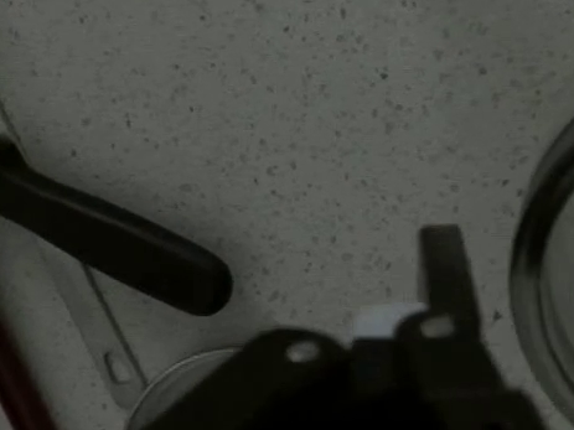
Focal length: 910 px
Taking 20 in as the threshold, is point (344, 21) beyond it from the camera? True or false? False
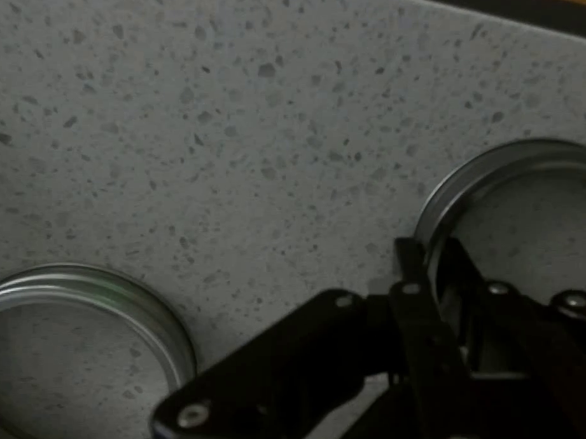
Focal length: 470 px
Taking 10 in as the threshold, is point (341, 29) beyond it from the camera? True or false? False
